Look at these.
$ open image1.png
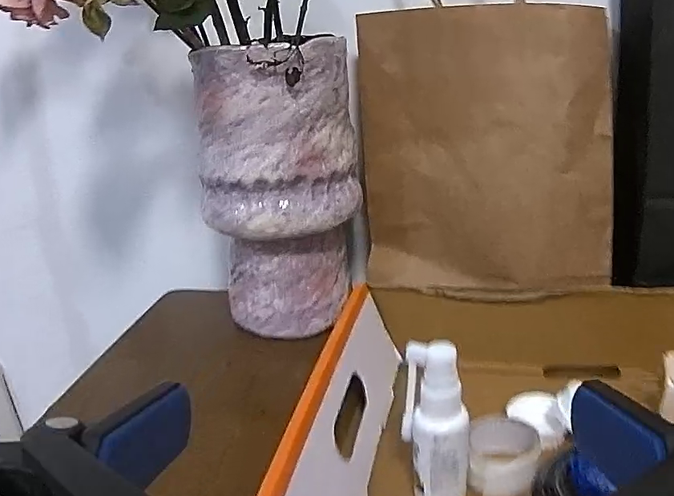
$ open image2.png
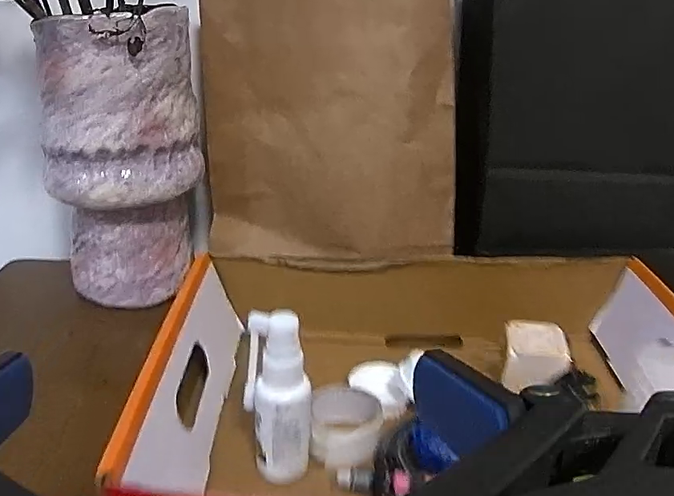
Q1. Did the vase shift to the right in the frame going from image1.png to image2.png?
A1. no

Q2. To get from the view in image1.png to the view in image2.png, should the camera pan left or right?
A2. right

